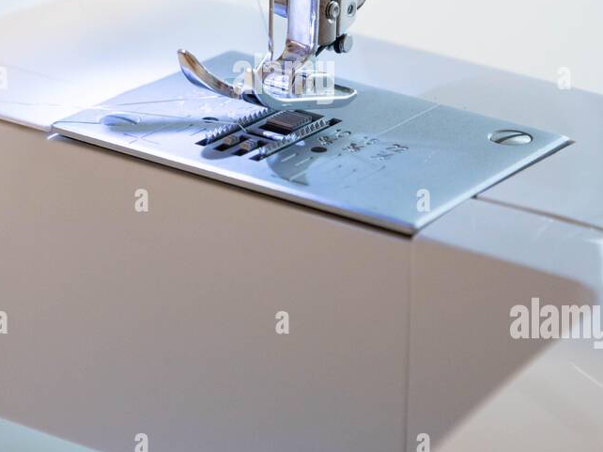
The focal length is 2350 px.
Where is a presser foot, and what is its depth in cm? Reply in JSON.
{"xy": [270, 85], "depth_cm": 45.0}
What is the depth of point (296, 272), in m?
0.424
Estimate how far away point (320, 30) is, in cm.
43.3
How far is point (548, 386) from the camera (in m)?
0.397
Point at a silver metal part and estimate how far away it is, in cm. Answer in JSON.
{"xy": [318, 148], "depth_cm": 43.8}
